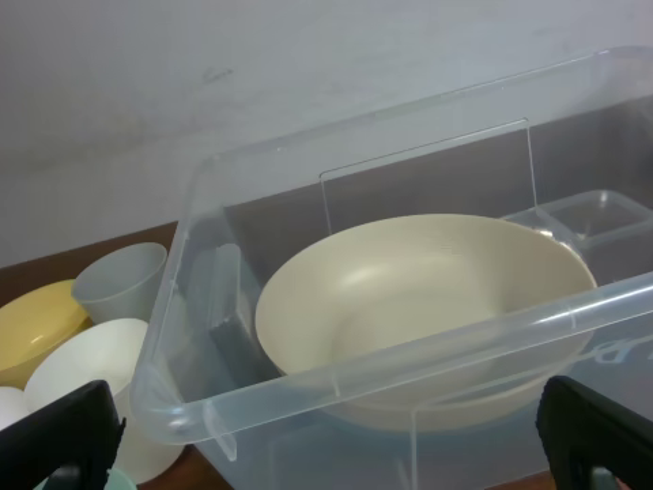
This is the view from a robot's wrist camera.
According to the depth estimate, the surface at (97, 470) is 3.5 inches from the camera.
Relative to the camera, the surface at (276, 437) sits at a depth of 6.8 inches.
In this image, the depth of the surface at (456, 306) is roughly 12.2 inches.
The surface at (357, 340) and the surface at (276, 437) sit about 5.2 inches from each other.
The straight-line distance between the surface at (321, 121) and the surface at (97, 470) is 21.1 inches.
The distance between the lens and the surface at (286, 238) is 16.1 inches.
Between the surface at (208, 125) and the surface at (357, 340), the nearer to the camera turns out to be the surface at (357, 340).
